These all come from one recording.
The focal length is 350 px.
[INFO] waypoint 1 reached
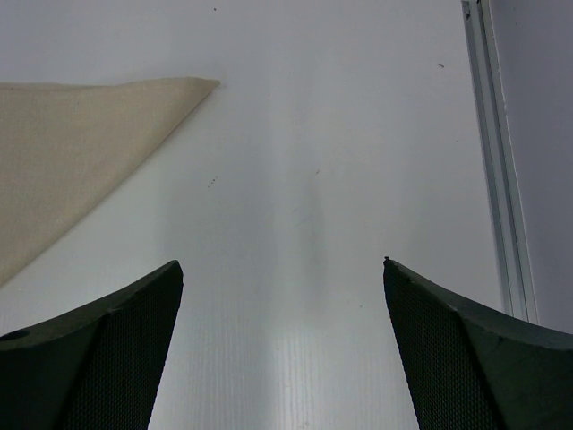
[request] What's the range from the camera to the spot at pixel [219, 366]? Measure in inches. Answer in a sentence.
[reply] The camera sees the spot at pixel [219, 366] at a depth of 12.2 inches.
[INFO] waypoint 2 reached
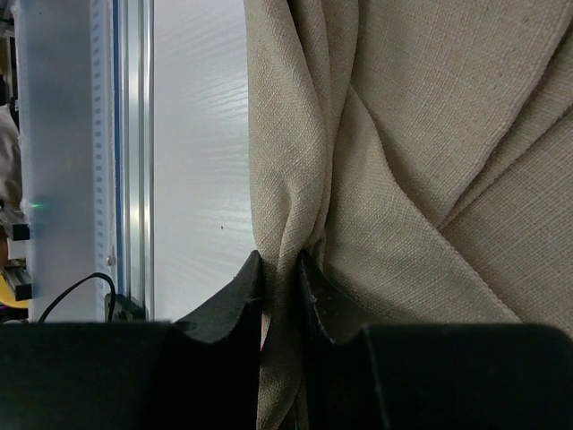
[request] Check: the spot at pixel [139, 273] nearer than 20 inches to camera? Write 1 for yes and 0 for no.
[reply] 1
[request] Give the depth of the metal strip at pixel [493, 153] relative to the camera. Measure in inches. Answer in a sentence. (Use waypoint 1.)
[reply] From the look of it, the metal strip at pixel [493, 153] is 16.0 inches from the camera.
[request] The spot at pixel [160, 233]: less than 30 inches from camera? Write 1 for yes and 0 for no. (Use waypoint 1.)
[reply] 1
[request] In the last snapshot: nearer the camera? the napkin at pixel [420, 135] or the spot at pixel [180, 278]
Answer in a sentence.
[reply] Measured from the camera, the closer of the napkin at pixel [420, 135] and the spot at pixel [180, 278] is the napkin at pixel [420, 135].
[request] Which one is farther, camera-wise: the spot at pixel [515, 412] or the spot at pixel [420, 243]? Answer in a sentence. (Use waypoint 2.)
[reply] Of the two, the spot at pixel [515, 412] and the spot at pixel [420, 243], the farther is the spot at pixel [420, 243].
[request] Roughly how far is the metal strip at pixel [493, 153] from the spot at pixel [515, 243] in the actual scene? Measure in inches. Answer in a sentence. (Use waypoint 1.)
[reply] The Euclidean distance from the metal strip at pixel [493, 153] to the spot at pixel [515, 243] measures 4.3 inches.
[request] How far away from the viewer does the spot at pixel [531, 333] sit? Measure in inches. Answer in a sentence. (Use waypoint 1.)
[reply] From where the picture was taken, the spot at pixel [531, 333] is about 2.8 inches away.
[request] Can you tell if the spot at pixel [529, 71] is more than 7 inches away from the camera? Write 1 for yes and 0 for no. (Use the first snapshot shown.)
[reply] 1
